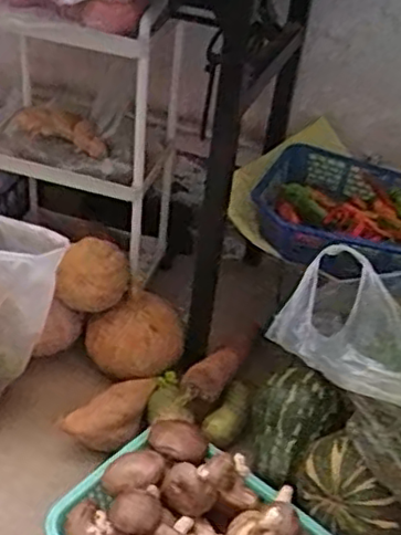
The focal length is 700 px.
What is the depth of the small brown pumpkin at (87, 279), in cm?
107.9
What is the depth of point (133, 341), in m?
1.056
